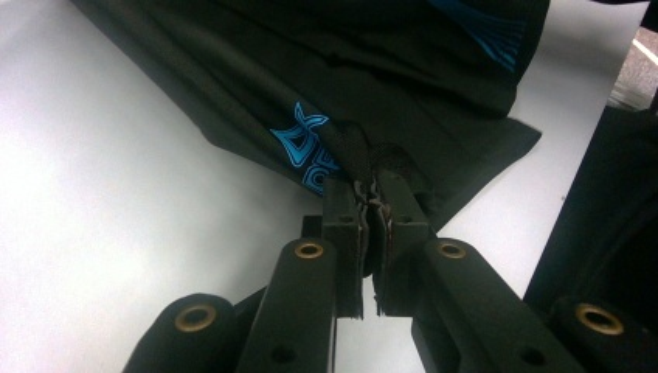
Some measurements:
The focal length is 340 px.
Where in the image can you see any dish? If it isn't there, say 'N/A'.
N/A

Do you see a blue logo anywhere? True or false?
true

